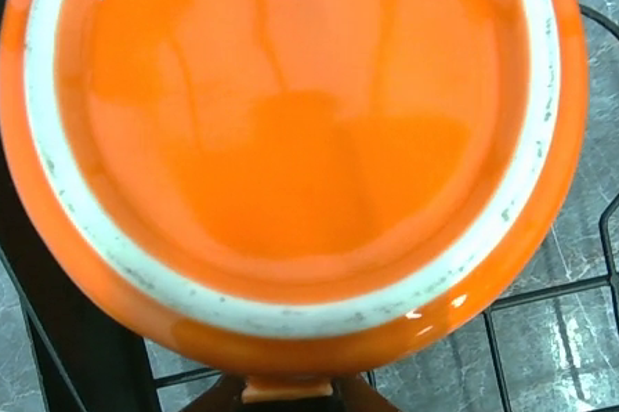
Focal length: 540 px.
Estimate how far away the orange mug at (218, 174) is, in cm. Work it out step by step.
Real size ~ 8.5 cm
Endpoints: (13, 174), (572, 174)
Size in the image = 572 - 13 = 559 px
Depth = focal length * real size / size in the image = 540 * 8.5 / 559 = 8.2 cm
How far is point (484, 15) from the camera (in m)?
0.08
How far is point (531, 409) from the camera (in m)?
0.18
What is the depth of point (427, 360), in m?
0.18
